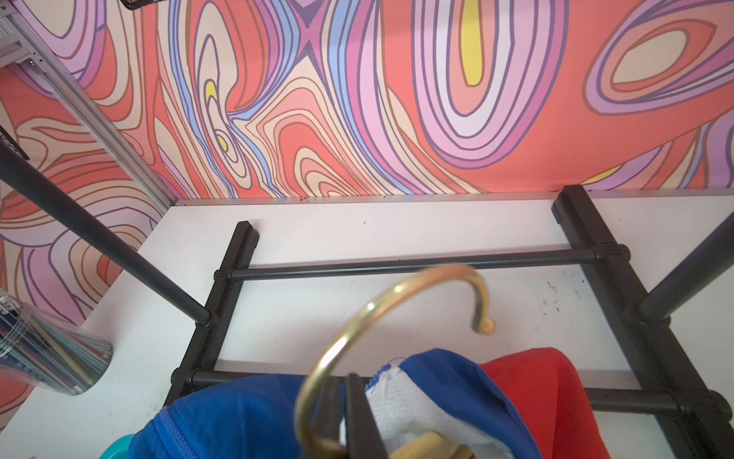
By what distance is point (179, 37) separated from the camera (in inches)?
17.39

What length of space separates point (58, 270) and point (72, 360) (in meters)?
0.233

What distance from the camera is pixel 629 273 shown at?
363 mm

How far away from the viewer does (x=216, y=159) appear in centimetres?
61.2

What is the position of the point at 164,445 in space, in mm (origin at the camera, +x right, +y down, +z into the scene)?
(-158, 157, 205)

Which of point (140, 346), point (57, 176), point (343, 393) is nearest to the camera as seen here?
point (343, 393)

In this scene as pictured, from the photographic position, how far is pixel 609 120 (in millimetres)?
435

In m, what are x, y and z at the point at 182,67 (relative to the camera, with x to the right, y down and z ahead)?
(-0.331, -0.270, 0.476)

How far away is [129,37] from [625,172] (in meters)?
0.843

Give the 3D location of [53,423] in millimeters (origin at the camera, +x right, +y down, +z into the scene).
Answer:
(-491, 283, 396)

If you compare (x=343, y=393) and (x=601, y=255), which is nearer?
(x=343, y=393)

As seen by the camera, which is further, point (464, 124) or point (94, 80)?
point (94, 80)

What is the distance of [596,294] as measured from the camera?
38.6 centimetres

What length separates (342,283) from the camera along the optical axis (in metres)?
0.464

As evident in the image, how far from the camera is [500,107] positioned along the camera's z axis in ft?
1.469

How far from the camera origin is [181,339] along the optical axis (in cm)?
45.1

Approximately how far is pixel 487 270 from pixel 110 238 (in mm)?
485

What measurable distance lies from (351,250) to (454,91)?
28.9 centimetres

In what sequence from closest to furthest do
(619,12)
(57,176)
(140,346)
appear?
(619,12) → (140,346) → (57,176)

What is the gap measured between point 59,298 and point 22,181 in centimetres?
47.6

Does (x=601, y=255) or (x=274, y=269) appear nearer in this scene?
(x=601, y=255)

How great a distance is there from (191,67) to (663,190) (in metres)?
0.799

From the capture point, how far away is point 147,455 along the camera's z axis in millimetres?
200
